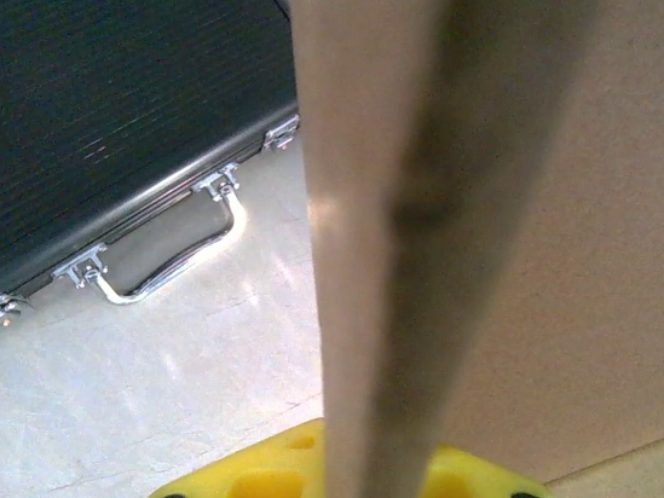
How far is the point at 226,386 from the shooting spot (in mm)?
315

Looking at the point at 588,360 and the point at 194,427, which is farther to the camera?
the point at 194,427

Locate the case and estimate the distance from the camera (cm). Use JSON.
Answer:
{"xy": [110, 106], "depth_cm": 26.1}

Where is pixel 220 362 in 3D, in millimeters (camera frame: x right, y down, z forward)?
(-74, 76, 317)

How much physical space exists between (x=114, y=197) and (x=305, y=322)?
0.488 ft

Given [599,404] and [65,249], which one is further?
[65,249]

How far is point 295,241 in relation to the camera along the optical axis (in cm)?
34.4

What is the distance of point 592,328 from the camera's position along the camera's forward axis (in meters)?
0.107

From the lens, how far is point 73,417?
0.289 meters

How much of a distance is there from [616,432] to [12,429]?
314mm

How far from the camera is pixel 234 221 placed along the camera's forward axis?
0.323 metres

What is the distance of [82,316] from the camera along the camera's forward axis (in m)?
0.300

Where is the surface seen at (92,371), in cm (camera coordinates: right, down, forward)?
(-14.9, 7.7, 29.6)

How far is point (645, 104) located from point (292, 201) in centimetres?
27.5

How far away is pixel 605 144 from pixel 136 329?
0.290 m

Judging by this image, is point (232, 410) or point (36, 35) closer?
point (36, 35)

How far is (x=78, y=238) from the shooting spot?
0.254 m

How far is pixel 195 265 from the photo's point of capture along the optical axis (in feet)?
1.059

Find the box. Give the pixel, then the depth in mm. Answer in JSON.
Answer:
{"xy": [617, 214], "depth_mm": 97}
